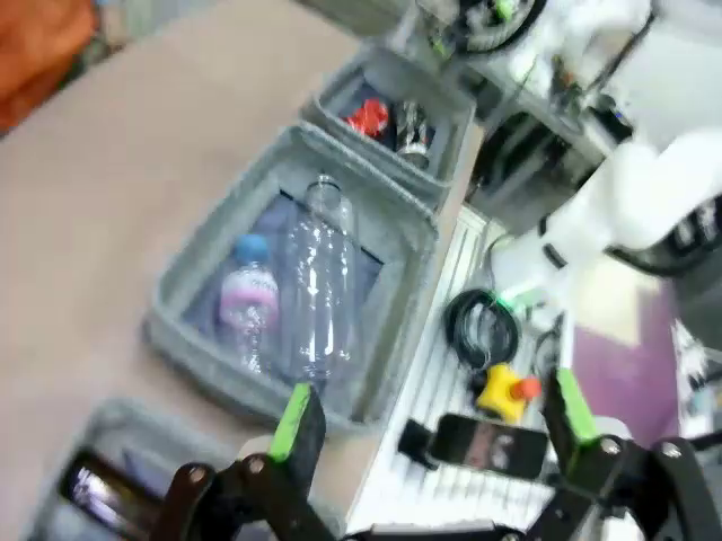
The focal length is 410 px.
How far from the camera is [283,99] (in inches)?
22.98

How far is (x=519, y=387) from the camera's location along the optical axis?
61.7cm

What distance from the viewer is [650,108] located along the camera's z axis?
1.951 meters

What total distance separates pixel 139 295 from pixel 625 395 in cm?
90.3

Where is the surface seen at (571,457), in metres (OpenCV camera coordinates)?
(0.062, 0.053, 0.101)

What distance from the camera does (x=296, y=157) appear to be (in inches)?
18.77

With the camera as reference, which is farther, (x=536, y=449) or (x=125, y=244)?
(x=536, y=449)

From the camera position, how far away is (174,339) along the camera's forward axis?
0.287m

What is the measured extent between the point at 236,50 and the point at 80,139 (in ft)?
1.028

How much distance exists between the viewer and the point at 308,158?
479mm

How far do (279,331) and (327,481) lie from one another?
162mm

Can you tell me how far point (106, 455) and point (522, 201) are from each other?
8.389 feet

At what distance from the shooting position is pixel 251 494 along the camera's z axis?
9.4cm

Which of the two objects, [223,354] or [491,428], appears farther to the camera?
[491,428]

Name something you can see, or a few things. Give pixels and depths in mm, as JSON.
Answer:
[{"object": "red can", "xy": [369, 116], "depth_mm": 577}]

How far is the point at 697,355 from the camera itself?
88.8 centimetres

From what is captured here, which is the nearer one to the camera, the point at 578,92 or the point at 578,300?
the point at 578,300

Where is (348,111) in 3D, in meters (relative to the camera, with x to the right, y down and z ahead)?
(-0.021, -0.268, 0.625)
